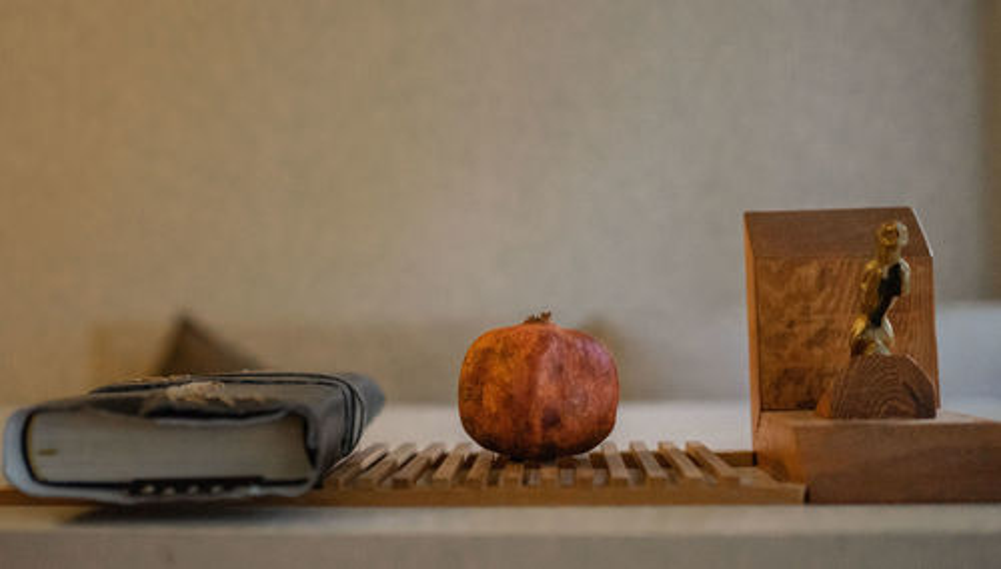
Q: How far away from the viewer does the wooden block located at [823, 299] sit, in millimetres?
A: Its depth is about 668 millimetres.
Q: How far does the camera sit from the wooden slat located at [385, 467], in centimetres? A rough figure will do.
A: About 64 centimetres.
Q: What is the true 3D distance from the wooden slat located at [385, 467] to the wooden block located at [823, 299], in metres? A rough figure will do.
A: About 0.28 metres.
